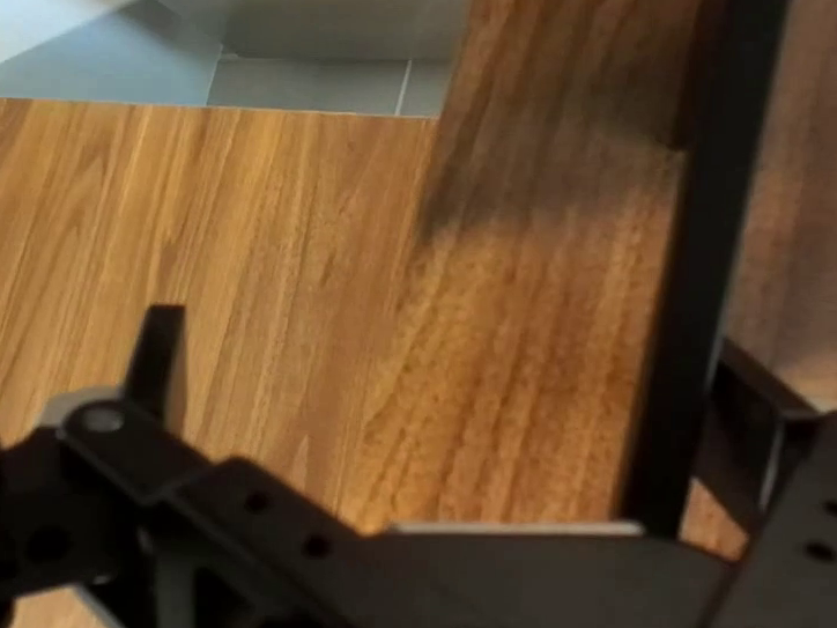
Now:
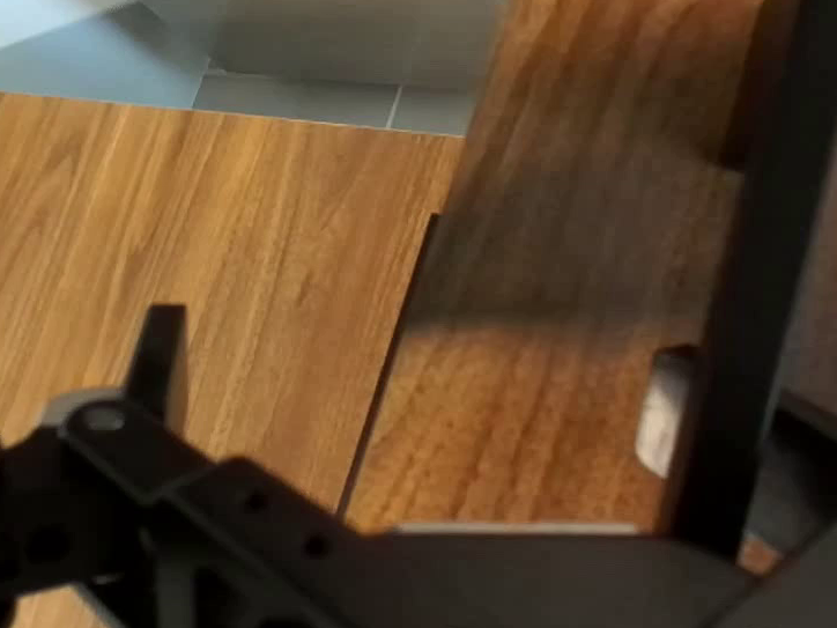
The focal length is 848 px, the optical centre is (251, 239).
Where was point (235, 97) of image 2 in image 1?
[250, 81]
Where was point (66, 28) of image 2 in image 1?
[82, 28]
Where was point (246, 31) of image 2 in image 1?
[256, 16]
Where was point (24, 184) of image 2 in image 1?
[58, 186]
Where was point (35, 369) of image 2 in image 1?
[84, 359]
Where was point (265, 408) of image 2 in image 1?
[299, 382]
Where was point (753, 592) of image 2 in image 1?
on the gripper
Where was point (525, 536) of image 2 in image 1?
on the gripper
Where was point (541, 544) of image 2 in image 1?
on the gripper
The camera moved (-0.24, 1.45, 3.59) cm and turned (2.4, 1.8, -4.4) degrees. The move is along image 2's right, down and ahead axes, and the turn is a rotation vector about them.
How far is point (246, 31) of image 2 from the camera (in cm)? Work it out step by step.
In image 1: (256, 16)
Lens distortion: small
Without the rotation = (256, 16) rotated by (-2.4, -1.8, 4.4) degrees = (245, 54)
Disparity in y = 54 - 31 = 23 px
Pixels from centre = 54 - 239 = -185 px
Depth = (focal length · move down - pixels from centre · move ahead) / disparity = (848 · 1.45 - (-185) · 3.59) / 23 = (1229.6 - (-664.15)) / 23 = 1893.75 / 23 = 82.3 cm
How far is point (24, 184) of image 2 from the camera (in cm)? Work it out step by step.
In image 1: (58, 186)
Lens distortion: small
Without the rotation = (58, 186) rotated by (-2.4, -1.8, 4.4) degrees = (34, 206)
Disparity in y = 206 - 184 = 22 px
Pixels from centre = 206 - 239 = -33 px
Depth = (focal length · move down - pixels from centre · move ahead) / disparity = (848 · 1.45 - (-33) · 3.59) / 22 = (1229.6 - (-118.47)) / 22 = 1348.07 / 22 = 61.3 cm
